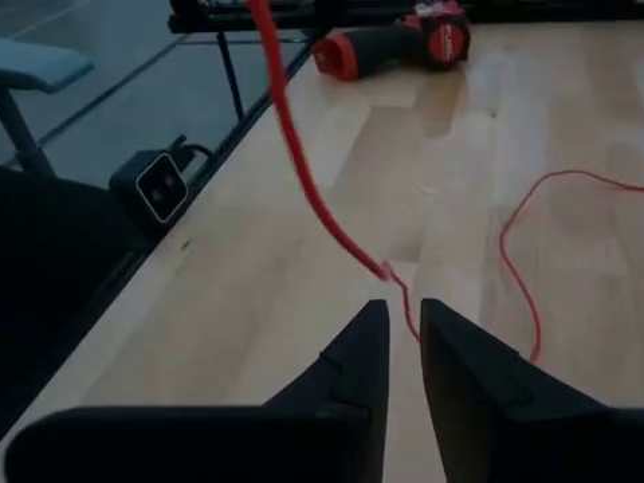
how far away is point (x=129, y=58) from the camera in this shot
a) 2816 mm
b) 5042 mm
a
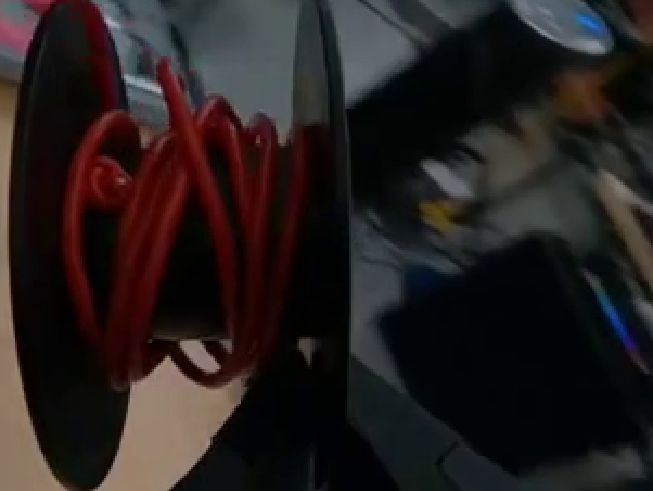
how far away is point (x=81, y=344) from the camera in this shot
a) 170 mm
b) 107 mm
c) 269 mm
b
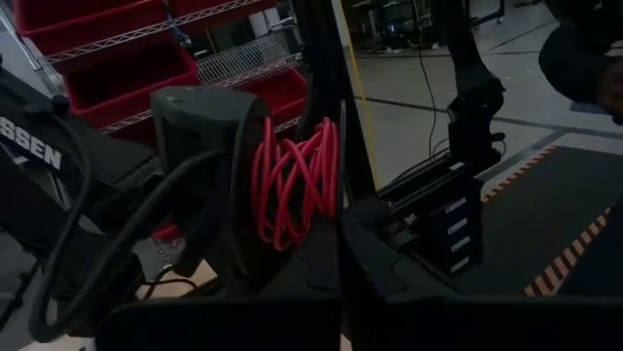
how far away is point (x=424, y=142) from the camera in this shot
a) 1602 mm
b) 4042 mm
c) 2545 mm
c
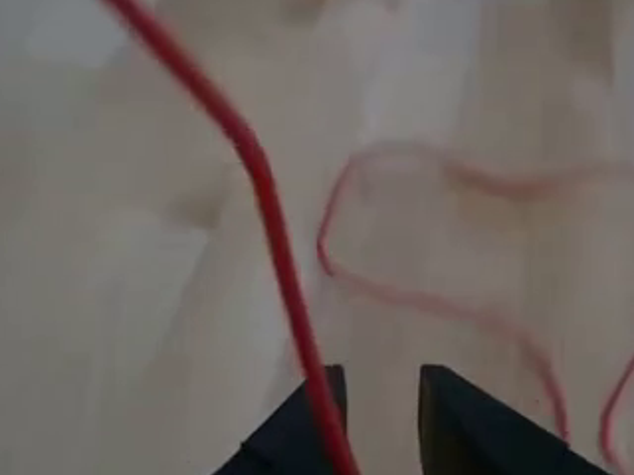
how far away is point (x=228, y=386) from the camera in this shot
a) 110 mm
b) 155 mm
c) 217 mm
c
